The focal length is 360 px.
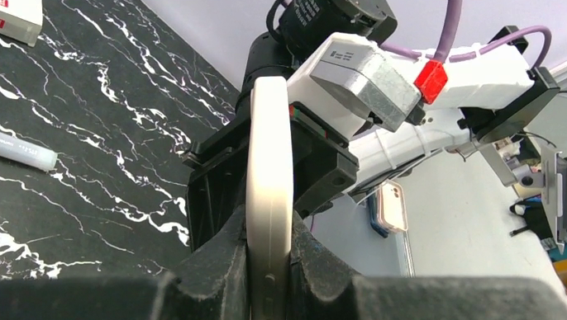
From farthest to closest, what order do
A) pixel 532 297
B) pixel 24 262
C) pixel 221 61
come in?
pixel 221 61, pixel 24 262, pixel 532 297

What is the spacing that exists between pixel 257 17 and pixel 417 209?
8.307ft

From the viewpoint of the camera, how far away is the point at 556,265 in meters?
2.13

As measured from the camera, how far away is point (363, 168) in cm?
51.7

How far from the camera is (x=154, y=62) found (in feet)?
1.94

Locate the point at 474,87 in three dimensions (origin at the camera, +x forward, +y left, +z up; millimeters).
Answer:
(372, -196, 75)

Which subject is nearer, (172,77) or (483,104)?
(483,104)

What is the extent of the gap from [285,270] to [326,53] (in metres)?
0.13

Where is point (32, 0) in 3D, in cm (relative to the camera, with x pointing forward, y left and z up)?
(42.5, 30.4, 19.4)

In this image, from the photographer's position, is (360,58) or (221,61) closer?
(360,58)

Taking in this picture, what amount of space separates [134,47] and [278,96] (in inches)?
21.53

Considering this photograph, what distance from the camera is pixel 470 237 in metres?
2.49

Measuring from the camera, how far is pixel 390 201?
0.94 m

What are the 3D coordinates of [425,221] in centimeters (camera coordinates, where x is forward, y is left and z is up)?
(276.7, -109.3, -47.6)

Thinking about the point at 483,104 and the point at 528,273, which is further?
the point at 528,273

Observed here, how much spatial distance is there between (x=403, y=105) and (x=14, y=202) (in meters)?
0.36

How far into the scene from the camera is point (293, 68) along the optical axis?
0.860 ft

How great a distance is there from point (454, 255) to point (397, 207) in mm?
1847

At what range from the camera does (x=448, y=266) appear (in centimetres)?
245.0

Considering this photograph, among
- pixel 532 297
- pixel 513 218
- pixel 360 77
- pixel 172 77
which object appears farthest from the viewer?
pixel 513 218

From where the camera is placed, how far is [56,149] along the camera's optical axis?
39.3 cm

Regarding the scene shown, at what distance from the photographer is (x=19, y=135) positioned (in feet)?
1.21

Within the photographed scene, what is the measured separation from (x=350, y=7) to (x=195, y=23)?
0.56 m
